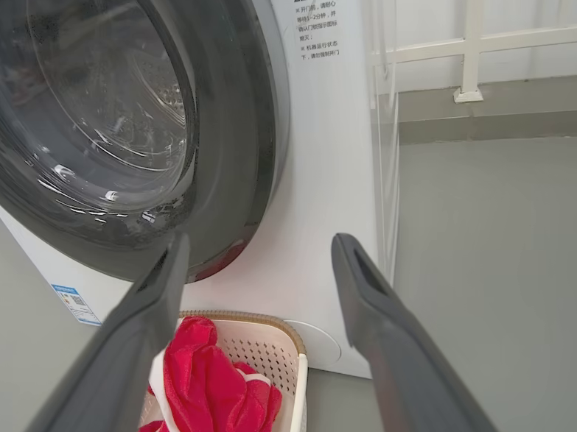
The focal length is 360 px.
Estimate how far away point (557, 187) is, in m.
0.789
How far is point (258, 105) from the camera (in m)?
0.269
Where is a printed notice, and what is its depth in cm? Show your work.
Position in the image: (315, 7)
Edges: (296, 27), (337, 23)
Size in pixels = √((337 − 296)² + (27 − 23)²) = 41 px
True size ≈ 3.0 cm
Distance = focal length × true size / size in pixels = 360 × 3.0 / 41 = 26.3 cm
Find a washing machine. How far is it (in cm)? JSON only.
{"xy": [141, 68], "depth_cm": 39.6}
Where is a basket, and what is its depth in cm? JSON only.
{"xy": [259, 342], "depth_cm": 52.3}
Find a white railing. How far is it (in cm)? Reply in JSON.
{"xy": [479, 43], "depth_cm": 101.6}
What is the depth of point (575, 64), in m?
1.042
